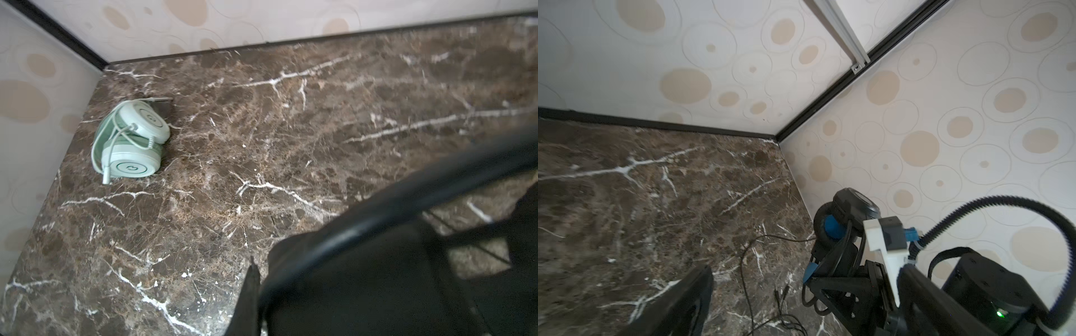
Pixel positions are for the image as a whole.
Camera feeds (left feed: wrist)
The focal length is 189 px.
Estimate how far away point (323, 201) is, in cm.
31.5
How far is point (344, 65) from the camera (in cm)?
37.9
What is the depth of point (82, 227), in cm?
44.9
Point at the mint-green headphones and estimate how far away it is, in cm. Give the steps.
Position in the image: (131, 142)
Endpoints: (130, 101), (131, 178)
Apparent span = √((131 − 130)² + (178 − 101)²) = 77 px
Actual span ≈ 15.2 cm
Distance = focal length × actual span ÷ apparent span = 189 × 15.2 ÷ 77 = 37.3 cm
